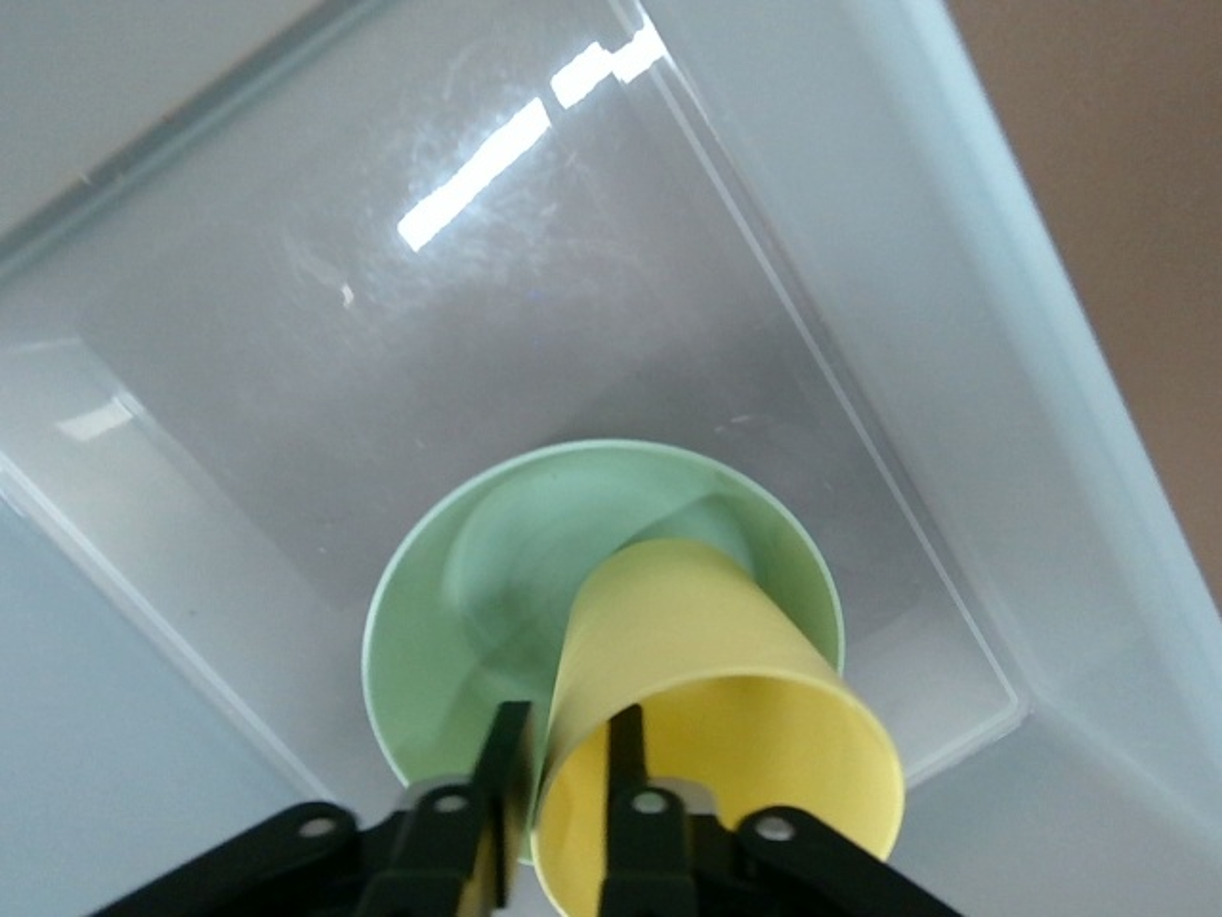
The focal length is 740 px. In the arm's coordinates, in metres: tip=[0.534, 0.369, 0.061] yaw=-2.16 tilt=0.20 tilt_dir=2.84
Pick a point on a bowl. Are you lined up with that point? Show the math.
Bowl: pixel (480, 595)
Where the gripper would land: (570, 652)
Offset right in the image: about -0.027 m
Offset up in the image: about 0.005 m
Image right, in the arm's axes = (cos(yaw), sin(yaw)) = (cos(-2.16), sin(-2.16)) = (-0.556, -0.831)
Image up, in the arm's axes = (-sin(yaw), cos(yaw)) = (0.831, -0.556)
Move = offset right * image right + offset up * image up = -0.027 * (-0.556, -0.831) + 0.005 * (0.831, -0.556) = (0.019, 0.020) m
Goal = tip + move = (0.534, 0.369) + (0.019, 0.020) = (0.553, 0.389) m
Distance to move = sqrt(0.019^2 + 0.020^2) = 0.028 m
Lined up (within 0.02 m)? 0.028 >= 0.02, so no
